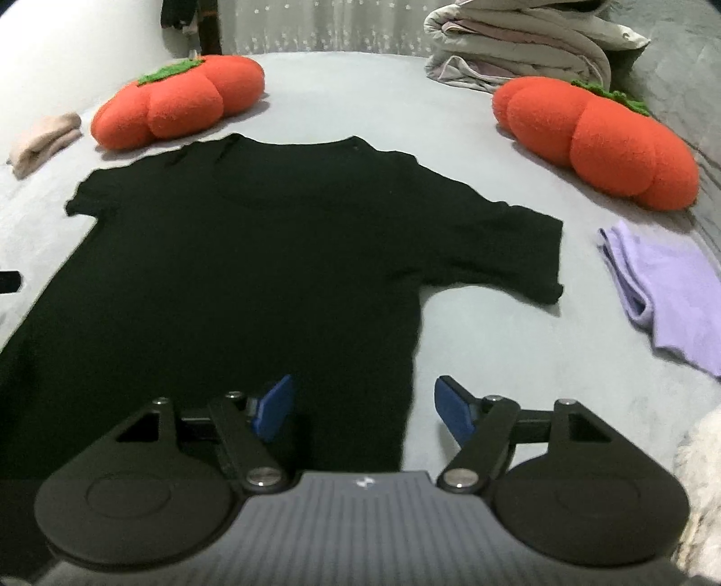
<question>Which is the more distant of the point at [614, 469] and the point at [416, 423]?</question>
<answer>the point at [416, 423]</answer>
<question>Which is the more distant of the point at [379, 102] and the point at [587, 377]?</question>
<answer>the point at [379, 102]</answer>
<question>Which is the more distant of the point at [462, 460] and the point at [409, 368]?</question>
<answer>the point at [409, 368]</answer>
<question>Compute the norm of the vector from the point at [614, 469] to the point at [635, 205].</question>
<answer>476 mm</answer>
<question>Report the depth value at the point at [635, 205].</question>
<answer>343 mm</answer>
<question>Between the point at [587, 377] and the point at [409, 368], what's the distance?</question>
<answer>130 mm</answer>
